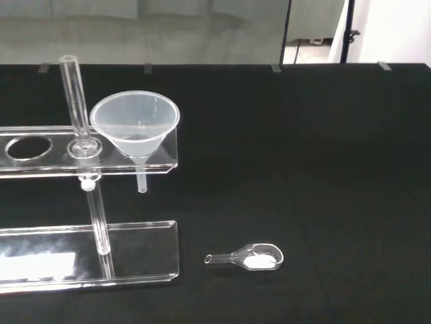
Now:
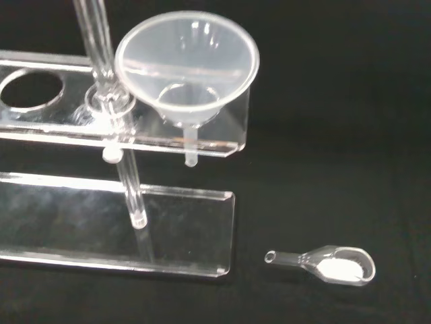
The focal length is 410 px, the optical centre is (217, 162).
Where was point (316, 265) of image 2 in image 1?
[242, 261]
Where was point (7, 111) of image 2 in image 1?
[13, 161]
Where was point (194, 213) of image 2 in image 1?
[146, 239]
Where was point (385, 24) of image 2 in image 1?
[274, 94]
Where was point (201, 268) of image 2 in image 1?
[157, 276]
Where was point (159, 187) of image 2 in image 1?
[118, 224]
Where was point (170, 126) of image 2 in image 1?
[126, 158]
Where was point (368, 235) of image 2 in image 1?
[277, 237]
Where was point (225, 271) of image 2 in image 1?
[176, 274]
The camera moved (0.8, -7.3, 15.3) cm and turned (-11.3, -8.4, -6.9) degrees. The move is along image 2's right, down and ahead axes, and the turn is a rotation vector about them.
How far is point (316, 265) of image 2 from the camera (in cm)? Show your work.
In image 1: (242, 261)
Lens distortion: small
Without the rotation = (242, 261) rotated by (11.3, 8.4, 6.9) degrees = (295, 185)
Disparity in y = 185 - 265 = -80 px
Pixels from centre = 185 - 162 = 23 px
Depth = (focal length * move down - pixels from centre * move ahead) / disparity = (410 * (-7.3) - 23 * 15.3) / (-80) = (-2993 - 351.9) / (-80) = -3344.9 / (-80) = 41.8 cm
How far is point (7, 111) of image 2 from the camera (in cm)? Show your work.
In image 1: (13, 161)
Lens distortion: small
Without the rotation = (13, 161) rotated by (11.3, 8.4, 6.9) degrees = (86, 61)
Disparity in x = 86 - 7 = 79 px
Pixels from centre = 86 - 217 = -131 px
Depth = (focal length * move right - pixels from centre * move ahead) / disparity = (410 * 0.8 - (-131) * 15.3) / 79 = (328 - (-2004.3)) / 79 = 2332.3 / 79 = 29.5 cm
